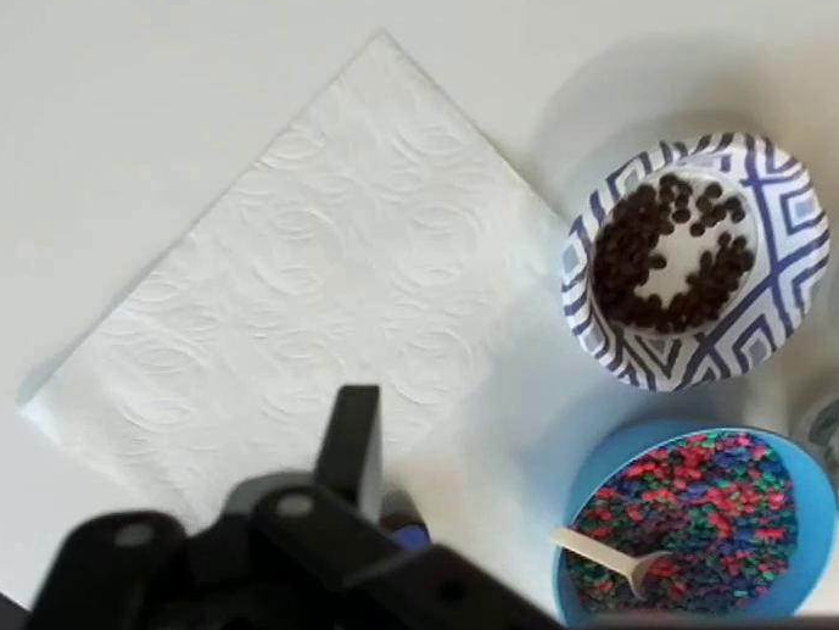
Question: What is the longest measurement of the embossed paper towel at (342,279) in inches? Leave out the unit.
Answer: 10.8

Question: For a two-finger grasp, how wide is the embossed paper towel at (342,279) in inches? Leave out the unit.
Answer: 7.0

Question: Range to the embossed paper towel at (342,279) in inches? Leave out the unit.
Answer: 19.0

